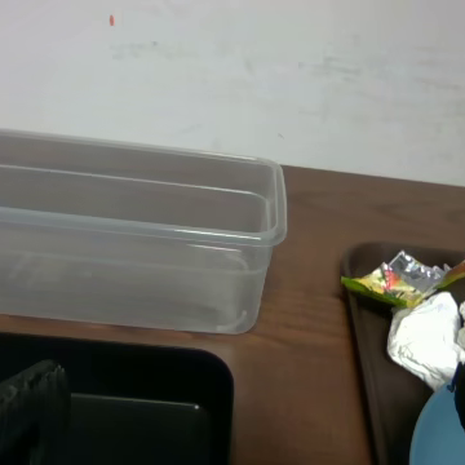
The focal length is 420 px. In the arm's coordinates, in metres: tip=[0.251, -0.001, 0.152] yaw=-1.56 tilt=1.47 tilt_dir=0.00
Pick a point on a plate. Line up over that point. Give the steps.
Plate: pixel (439, 438)
Where the gripper would land: below the image
Offset right in the image ~ 0.118 m
Offset up in the image ~ 0.073 m
Image right, in the arm's axes = (cos(yaw), sin(yaw)) = (cos(-1.56), sin(-1.56)) = (0.011, -1.000)
Image up, in the arm's axes = (-sin(yaw), cos(yaw)) = (1.000, 0.011)
Move = offset right * image right + offset up * image up = 0.118 * (0.011, -1.000) + 0.073 * (1.000, 0.011) = (0.074, -0.117) m
Target = tip + move = (0.251, -0.001) + (0.074, -0.117) = (0.325, -0.118) m
Distance to move = sqrt(0.074**2 + (-0.117)**2) = 0.138 m
Lined up to begin with (within 0.02 m)? 0.138 >= 0.02, so no
